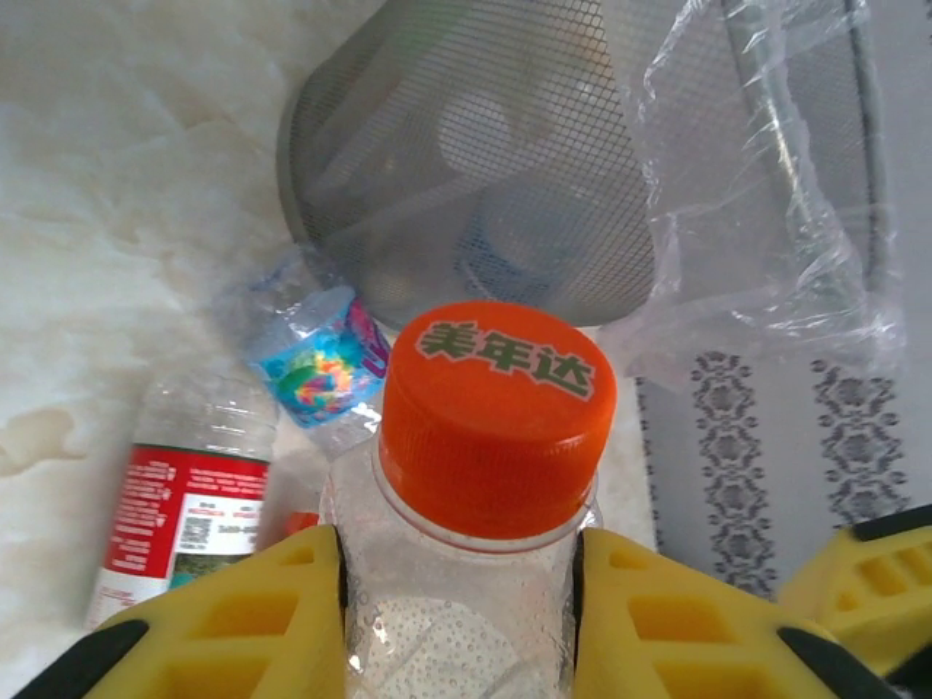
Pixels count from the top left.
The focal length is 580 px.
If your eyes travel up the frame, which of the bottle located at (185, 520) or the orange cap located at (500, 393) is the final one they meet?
The orange cap
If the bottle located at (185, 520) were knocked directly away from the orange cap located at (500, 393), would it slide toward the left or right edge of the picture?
Left
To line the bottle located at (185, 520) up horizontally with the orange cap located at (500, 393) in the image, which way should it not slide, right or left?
Left
